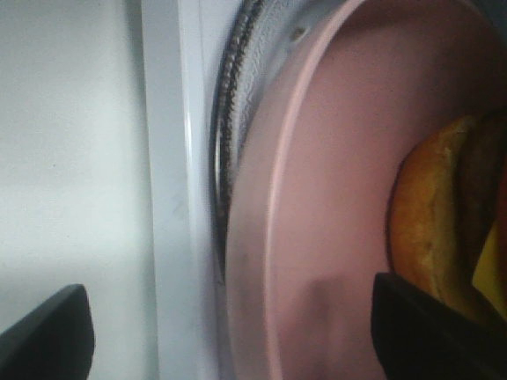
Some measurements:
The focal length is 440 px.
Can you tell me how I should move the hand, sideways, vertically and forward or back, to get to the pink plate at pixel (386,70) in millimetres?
63 to the right, 56 up, 74 forward
